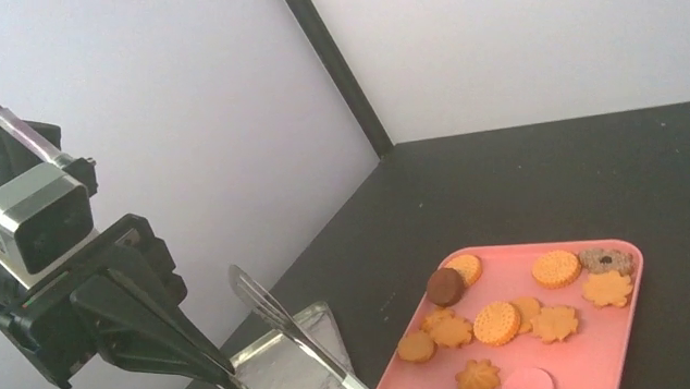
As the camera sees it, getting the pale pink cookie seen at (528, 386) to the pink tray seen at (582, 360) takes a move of 4 cm to the right, 2 cm up and 1 cm back.
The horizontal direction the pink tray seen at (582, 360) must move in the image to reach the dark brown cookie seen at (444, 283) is left.
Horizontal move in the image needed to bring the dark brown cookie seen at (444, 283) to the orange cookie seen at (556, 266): right.
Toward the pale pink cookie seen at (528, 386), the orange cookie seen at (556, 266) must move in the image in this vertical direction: down.
